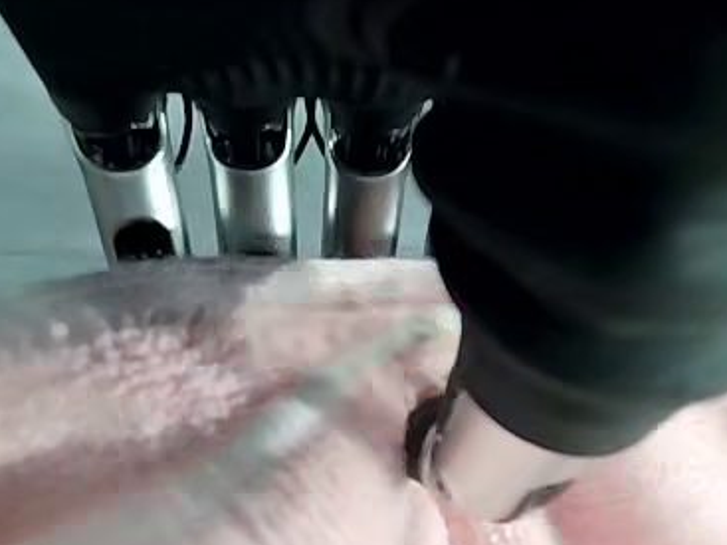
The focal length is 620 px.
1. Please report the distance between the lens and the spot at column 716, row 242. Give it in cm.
5.6 cm
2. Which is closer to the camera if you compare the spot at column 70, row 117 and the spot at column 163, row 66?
The spot at column 163, row 66
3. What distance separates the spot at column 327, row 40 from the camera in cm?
7.4 cm
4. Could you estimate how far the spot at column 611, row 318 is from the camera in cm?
6.5 cm
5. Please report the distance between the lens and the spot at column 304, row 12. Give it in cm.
7.1 cm
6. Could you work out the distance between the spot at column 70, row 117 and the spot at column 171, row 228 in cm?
2.8 cm
